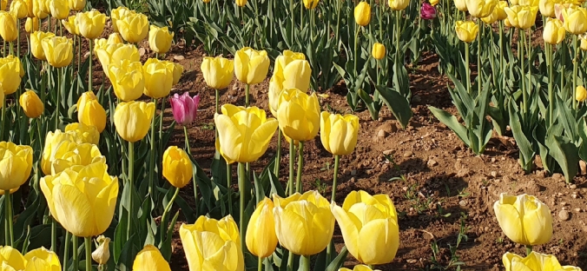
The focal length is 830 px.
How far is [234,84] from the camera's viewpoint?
5614 mm

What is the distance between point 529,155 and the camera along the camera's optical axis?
3.87 metres

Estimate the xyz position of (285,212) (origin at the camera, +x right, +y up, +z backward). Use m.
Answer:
(-0.02, -0.14, -1.55)

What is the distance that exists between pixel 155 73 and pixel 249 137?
0.71 meters

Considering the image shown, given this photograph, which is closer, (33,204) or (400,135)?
(33,204)

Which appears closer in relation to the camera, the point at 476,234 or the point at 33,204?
the point at 33,204

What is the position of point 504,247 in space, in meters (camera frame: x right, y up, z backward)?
(0.82, -0.44, -3.36)

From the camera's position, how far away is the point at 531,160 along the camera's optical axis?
3887 millimetres

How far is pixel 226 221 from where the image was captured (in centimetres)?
152

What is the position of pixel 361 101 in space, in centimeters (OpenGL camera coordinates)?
(40, 20, -498)

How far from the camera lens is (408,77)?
17.2 feet

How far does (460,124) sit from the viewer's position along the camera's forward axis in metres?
4.24

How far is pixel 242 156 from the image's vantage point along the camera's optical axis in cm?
205

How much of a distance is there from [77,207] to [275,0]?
197 inches

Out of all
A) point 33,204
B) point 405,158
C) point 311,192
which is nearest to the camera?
point 311,192

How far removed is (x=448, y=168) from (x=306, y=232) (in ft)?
8.60

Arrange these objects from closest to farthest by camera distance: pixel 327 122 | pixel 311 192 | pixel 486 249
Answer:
pixel 311 192, pixel 327 122, pixel 486 249

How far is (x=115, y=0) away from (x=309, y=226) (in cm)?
642

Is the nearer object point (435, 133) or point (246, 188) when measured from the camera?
point (246, 188)

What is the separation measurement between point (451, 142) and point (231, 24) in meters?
2.24

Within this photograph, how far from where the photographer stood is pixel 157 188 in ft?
10.2

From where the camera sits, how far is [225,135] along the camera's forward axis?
6.62 ft

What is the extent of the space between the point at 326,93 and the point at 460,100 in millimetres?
1059
